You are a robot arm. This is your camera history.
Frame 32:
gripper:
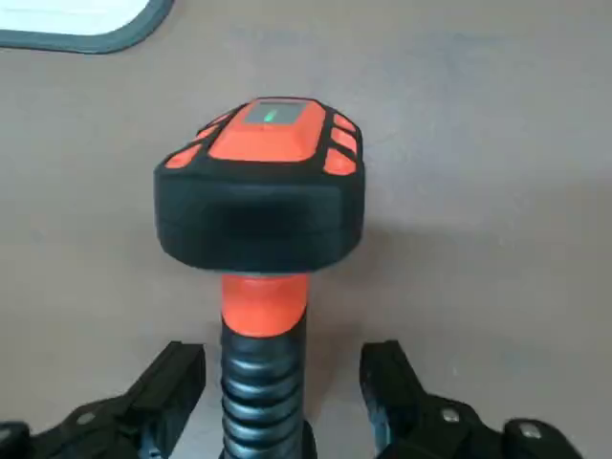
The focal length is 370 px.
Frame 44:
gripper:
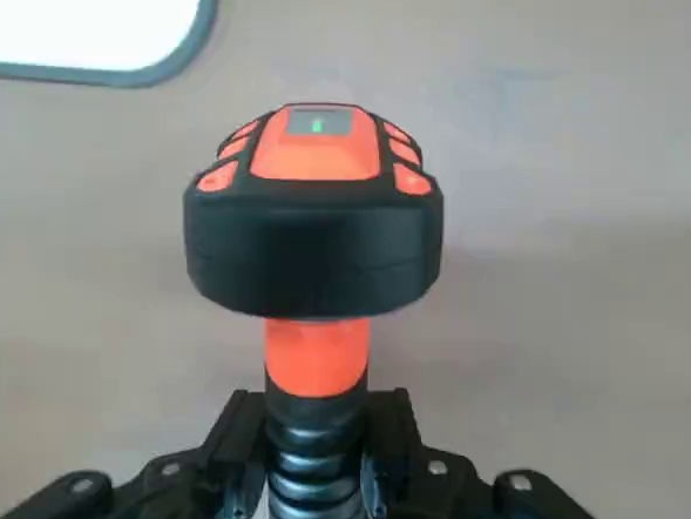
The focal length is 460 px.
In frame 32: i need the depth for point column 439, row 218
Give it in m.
~0.193 m

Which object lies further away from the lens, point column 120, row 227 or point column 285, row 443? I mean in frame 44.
Point column 120, row 227

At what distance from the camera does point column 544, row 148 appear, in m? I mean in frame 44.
~0.221 m

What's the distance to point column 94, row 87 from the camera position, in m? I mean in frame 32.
~0.192 m

